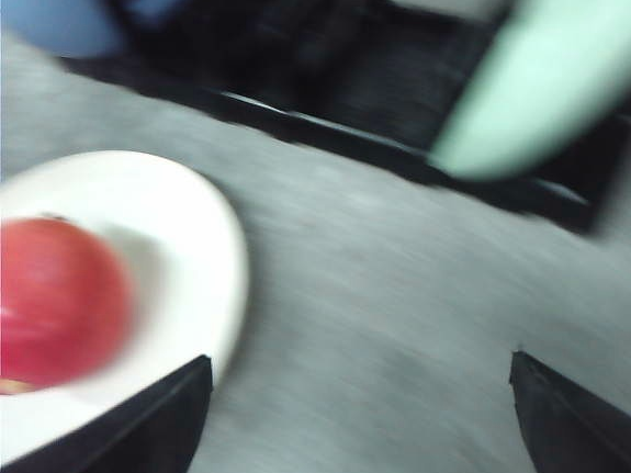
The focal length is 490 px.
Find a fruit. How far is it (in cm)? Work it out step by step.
Location: (67, 299)
Endpoints: (65, 222), (65, 381)
Size in pixels = 381 - 222 = 159 px
Physical size ≈ 7.2 cm
Depth = focal length * physical size / size in pixels = 490 * 7.2 / 159 = 22.2 cm
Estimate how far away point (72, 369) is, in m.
0.219
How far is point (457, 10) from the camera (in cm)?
33.0
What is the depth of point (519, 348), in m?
0.219
